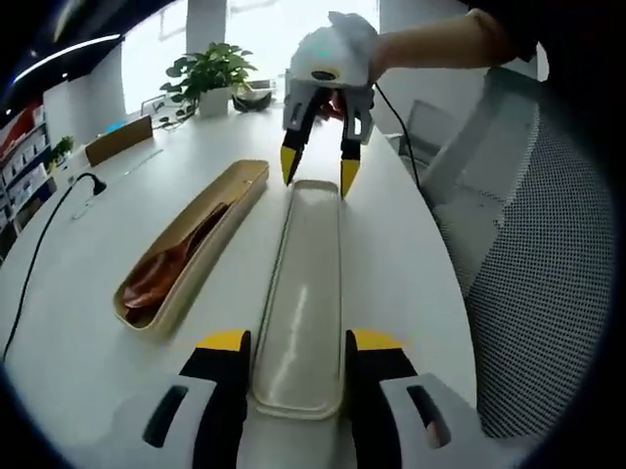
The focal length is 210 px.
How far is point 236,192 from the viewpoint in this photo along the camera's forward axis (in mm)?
229

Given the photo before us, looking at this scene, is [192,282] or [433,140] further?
[433,140]

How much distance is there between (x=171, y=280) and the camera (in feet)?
0.408

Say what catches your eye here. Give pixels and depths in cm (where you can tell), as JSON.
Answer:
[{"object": "lid", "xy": [303, 303], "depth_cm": 13.1}, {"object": "mesh chair", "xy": [548, 282]}]

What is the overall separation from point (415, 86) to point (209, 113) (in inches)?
72.30

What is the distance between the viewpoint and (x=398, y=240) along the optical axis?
7.48 inches

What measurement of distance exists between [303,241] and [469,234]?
20.7 cm

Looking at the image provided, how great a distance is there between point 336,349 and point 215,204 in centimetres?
18.8

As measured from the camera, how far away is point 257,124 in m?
0.538

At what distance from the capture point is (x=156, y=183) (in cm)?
27.1

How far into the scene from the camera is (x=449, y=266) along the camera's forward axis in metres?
0.166

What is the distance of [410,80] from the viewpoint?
1377 mm

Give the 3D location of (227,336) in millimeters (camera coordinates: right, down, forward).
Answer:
(-40, 52, 92)

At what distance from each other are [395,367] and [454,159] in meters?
0.296

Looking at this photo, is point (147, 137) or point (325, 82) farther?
point (147, 137)

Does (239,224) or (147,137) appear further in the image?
(147,137)

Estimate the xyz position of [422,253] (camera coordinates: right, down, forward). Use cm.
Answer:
(11.3, 1.7, 17.8)

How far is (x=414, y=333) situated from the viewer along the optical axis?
0.120 meters
